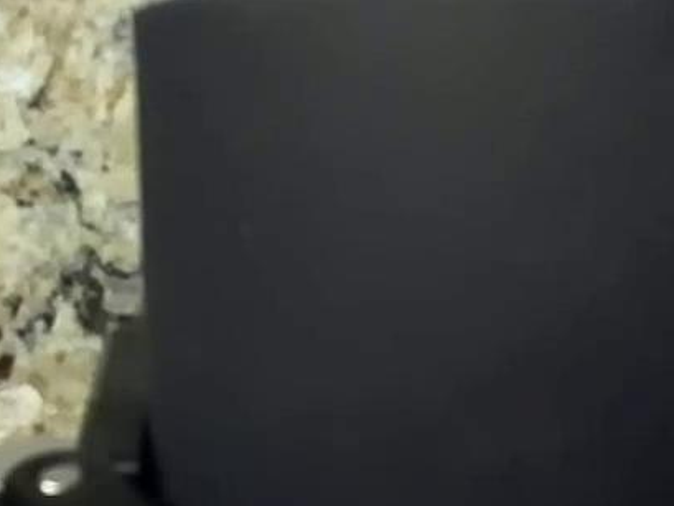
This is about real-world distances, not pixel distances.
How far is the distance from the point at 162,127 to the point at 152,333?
22 mm

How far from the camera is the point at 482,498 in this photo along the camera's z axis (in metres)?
0.110

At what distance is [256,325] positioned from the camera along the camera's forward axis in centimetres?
11.2

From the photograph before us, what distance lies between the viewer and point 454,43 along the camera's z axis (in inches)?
4.11

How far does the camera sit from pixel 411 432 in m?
0.109

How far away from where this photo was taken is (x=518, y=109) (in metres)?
0.105

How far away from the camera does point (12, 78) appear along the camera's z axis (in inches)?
8.44

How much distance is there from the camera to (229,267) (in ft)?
0.371

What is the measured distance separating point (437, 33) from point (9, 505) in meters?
0.059

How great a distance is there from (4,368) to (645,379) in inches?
5.41

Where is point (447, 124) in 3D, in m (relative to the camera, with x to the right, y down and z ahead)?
(0.009, -0.011, 0.105)

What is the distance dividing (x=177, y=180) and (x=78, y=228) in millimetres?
100

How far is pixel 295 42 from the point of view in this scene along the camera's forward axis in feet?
0.352

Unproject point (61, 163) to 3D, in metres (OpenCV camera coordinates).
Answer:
(-0.049, -0.016, 0.212)

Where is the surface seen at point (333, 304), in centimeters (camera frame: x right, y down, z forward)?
(0.0, 0.5, 10.9)

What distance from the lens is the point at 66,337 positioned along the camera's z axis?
212 mm

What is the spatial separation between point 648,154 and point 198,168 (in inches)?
1.58

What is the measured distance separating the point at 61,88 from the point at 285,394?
0.117 m
